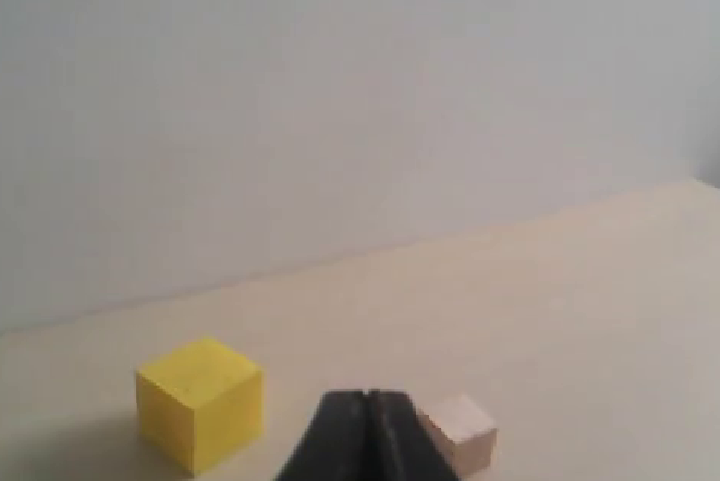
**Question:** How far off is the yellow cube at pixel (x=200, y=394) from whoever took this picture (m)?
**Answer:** 0.480m

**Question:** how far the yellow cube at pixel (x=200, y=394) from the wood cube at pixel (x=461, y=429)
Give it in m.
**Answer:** 0.173m

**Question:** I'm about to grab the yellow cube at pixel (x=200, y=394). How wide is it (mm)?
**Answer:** 95mm

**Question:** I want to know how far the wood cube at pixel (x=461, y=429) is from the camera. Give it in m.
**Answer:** 0.501m

